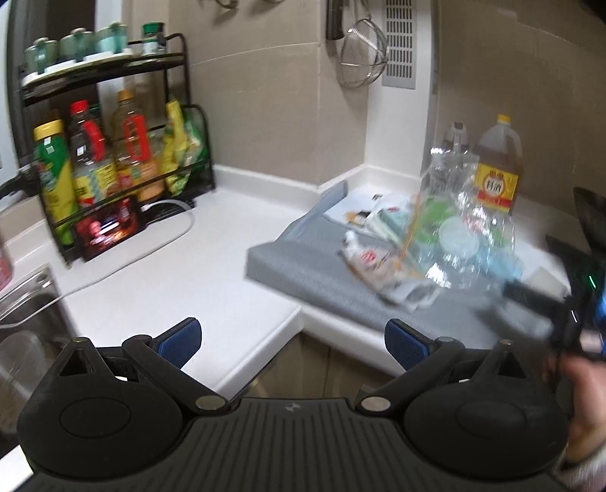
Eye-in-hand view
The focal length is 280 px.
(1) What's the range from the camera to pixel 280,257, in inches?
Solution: 14.2 inches
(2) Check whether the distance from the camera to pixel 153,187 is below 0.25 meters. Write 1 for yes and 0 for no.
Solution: 0
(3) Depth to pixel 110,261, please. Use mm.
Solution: 431 millimeters
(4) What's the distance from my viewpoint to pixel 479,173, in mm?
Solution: 537 millimeters
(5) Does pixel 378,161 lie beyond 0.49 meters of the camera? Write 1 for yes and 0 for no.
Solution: 1
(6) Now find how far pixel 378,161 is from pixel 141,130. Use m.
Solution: 0.545 meters
